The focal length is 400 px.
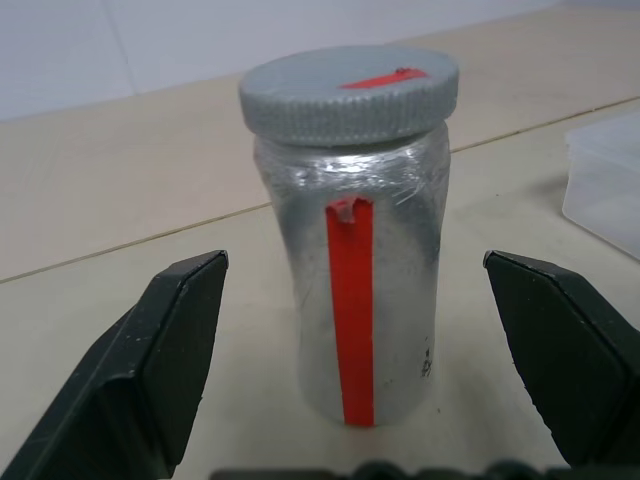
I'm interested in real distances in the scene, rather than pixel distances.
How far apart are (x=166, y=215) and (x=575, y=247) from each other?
0.763ft

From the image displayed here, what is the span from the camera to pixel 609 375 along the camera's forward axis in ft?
0.20

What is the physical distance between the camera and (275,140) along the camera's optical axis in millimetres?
81

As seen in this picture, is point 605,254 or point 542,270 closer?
point 542,270

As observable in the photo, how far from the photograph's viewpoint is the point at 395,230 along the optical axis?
3.32 inches

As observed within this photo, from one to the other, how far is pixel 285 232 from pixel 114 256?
0.17 m

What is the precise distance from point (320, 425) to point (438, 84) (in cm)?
10.9

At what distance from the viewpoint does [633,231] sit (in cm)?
18.2

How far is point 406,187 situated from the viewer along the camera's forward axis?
0.259 ft

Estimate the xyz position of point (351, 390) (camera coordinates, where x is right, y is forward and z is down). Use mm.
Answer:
(9, 117, 44)

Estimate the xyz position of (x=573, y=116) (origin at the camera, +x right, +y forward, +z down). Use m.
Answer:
(0.204, 0.314, -0.101)

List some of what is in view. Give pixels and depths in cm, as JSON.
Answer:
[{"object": "jar", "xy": [360, 291], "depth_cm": 9.4}]

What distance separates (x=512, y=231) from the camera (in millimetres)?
202

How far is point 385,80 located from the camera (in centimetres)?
7.5

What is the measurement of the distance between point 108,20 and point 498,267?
1.817 ft

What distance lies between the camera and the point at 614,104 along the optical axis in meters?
0.32

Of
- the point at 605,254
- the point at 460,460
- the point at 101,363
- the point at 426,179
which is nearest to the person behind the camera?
the point at 101,363

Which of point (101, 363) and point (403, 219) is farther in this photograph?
point (403, 219)
